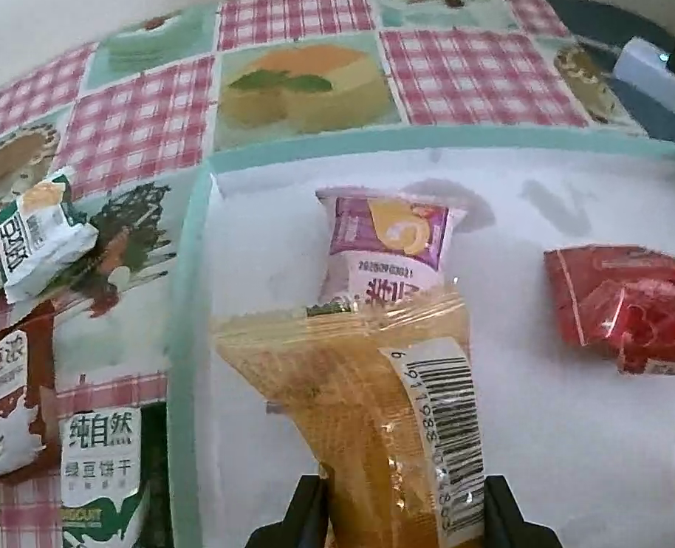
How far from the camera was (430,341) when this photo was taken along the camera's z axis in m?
0.11

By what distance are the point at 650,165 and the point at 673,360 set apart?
144 millimetres

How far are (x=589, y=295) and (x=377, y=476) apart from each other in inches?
4.55

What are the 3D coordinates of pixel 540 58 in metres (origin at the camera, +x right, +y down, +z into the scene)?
(0.148, -0.178, 0.305)

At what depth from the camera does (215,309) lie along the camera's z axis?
20.2 cm

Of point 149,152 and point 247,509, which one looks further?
point 149,152

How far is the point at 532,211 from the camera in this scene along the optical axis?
220mm

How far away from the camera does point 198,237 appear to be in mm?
202

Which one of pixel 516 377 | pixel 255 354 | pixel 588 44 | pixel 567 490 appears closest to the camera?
pixel 255 354

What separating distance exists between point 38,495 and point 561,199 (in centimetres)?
30.7

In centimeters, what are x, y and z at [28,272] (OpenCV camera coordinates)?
(-16.8, -1.1, 20.6)

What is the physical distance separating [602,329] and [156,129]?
0.938 feet

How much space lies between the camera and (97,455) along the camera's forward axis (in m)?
0.15

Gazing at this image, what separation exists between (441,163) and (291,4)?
22.8cm

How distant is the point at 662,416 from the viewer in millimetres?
157

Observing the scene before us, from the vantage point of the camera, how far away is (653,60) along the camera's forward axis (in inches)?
10.99

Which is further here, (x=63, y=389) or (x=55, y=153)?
(x=55, y=153)

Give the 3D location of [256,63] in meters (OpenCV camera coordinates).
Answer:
(-0.062, -0.157, 0.307)

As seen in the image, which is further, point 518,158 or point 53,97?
point 53,97

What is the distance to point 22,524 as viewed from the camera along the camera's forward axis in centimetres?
15.6

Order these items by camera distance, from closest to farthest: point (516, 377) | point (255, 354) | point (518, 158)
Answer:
point (255, 354) < point (516, 377) < point (518, 158)

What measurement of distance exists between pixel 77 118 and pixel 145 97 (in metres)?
0.06

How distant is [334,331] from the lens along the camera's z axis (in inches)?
4.48
